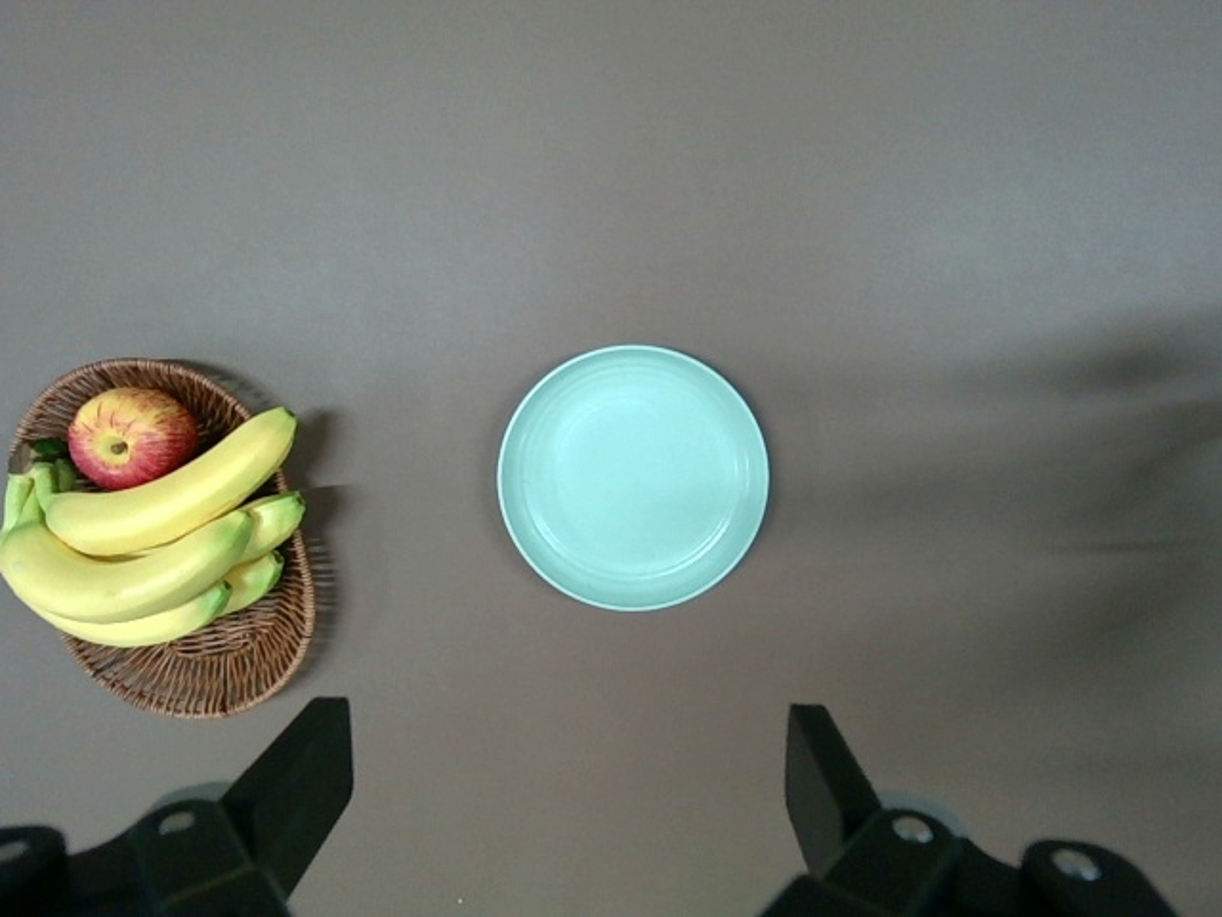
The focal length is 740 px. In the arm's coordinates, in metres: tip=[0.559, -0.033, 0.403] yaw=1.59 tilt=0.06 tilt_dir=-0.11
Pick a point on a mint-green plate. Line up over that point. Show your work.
Mint-green plate: pixel (634, 457)
Where the gripper would land: (607, 472)
Gap right in the image ~ 0.021 m
Gap up in the image ~ 0.012 m
Image right, in the arm's axes = (cos(yaw), sin(yaw)) = (cos(1.59), sin(1.59)) = (-0.019, 1.000)
Image up, in the arm's axes = (-sin(yaw), cos(yaw)) = (-1.000, -0.019)
Move = gap right * image right + gap up * image up = 0.021 * (-0.019, 1.000) + 0.012 * (-1.000, -0.019) = (-0.012, 0.021) m
New position = tip + move = (0.559, -0.033) + (-0.012, 0.021) = (0.547, -0.012) m
Distance to move = sqrt((-0.012)**2 + 0.021**2) = 0.024 m
Already lined up (within 0.02 m)? 0.024 >= 0.02, so no
